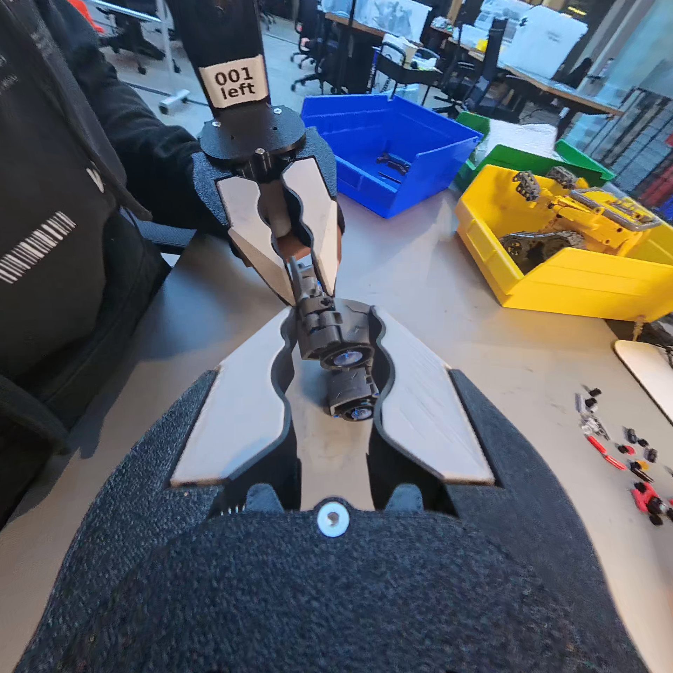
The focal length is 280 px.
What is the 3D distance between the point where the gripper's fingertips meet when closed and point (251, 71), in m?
0.167

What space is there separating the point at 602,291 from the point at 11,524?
1.901 ft

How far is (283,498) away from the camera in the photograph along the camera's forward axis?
0.190 m

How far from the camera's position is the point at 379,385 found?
10.8 cm

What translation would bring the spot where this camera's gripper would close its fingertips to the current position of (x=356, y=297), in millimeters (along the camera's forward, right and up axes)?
(179, 23, 31)

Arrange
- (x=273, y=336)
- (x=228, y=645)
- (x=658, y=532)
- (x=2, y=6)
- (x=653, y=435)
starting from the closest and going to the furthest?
(x=228, y=645)
(x=273, y=336)
(x=2, y=6)
(x=658, y=532)
(x=653, y=435)

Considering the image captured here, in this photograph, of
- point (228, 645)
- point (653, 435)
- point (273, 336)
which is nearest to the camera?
point (228, 645)

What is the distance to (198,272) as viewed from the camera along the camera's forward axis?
11.89 inches

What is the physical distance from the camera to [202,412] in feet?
0.253

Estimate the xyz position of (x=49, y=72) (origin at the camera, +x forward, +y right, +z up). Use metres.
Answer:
(0.155, -0.158, 0.145)

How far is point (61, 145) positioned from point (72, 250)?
61 mm

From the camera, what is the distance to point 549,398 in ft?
0.974

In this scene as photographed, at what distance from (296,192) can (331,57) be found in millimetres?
3609

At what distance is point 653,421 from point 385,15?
117.16 inches

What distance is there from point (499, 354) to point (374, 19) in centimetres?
292.4

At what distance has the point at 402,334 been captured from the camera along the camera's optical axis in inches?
4.37

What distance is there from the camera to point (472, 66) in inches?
137.51

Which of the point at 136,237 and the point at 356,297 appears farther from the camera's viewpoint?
the point at 356,297

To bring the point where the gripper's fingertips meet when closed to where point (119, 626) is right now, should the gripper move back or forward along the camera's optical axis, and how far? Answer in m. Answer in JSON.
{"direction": "back", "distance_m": 0.113}

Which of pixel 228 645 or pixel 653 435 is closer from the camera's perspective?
pixel 228 645

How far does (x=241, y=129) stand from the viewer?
19.5 cm

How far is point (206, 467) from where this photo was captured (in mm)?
64

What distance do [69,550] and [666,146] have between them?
19.418 ft

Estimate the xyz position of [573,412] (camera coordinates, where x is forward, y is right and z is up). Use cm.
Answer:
(29.2, 24.5, -7.9)

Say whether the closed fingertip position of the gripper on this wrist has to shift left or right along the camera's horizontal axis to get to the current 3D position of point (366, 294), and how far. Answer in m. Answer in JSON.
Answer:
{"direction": "right", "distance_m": 0.036}

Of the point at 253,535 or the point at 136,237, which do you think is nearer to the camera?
the point at 253,535

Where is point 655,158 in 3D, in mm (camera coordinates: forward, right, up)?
(3580, 4046, 2260)
